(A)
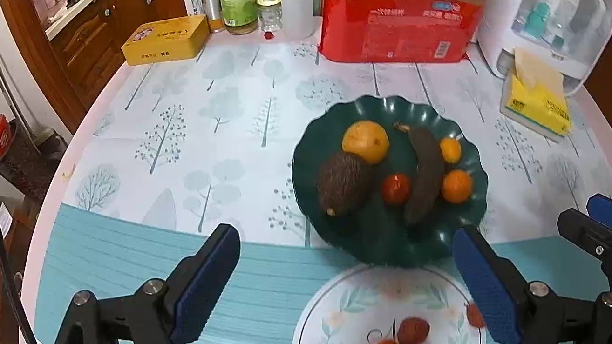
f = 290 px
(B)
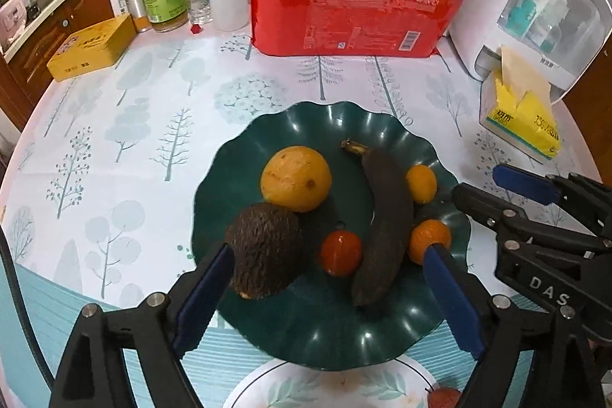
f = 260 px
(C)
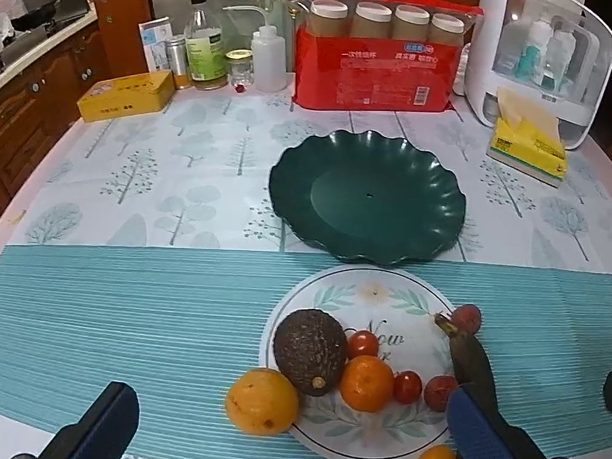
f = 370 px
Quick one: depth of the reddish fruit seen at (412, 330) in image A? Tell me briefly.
Roughly 0.224 m from the viewpoint.

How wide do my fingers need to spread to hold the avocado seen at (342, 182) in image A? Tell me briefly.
The avocado seen at (342, 182) in image A: about 0.055 m.

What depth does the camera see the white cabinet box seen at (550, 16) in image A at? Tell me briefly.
The white cabinet box seen at (550, 16) in image A sits about 0.424 m away.

